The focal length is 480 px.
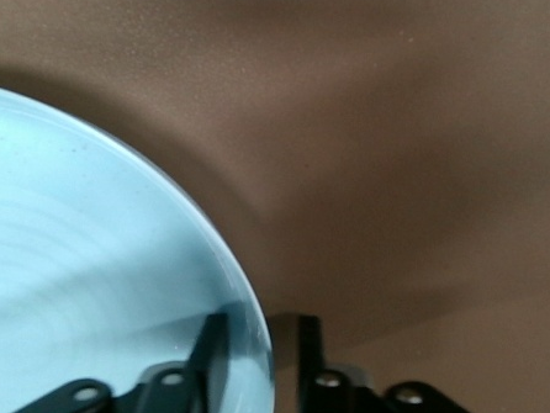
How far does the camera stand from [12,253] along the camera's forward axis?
0.147 metres

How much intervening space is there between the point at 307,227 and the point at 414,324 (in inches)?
2.02

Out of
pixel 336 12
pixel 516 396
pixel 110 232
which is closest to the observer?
pixel 336 12

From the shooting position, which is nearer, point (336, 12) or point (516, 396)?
point (336, 12)

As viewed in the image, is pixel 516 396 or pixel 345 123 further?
pixel 516 396

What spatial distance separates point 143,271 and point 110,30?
0.231 feet

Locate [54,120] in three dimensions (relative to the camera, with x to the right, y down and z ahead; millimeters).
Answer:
(-60, -24, 132)

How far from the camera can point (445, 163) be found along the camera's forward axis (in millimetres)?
137

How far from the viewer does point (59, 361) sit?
16.1 centimetres

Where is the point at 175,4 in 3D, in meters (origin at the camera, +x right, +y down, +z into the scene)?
(-0.026, -0.053, 0.124)

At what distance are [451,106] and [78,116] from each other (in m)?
0.106

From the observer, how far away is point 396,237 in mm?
148

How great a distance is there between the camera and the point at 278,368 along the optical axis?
6.67 inches

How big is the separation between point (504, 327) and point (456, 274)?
2.8cm

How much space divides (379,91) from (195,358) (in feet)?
0.293

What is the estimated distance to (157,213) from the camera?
5.53 inches

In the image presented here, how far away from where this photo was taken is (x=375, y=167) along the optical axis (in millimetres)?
139

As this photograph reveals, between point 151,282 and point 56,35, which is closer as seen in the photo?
point 56,35

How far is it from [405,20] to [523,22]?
0.103 feet

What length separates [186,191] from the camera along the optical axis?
14.6cm

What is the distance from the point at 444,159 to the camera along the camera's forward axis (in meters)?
0.137

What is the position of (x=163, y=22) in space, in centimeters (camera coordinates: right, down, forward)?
(-3.0, -4.9, 12.6)

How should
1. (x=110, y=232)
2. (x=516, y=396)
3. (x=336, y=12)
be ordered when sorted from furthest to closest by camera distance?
(x=516, y=396), (x=110, y=232), (x=336, y=12)
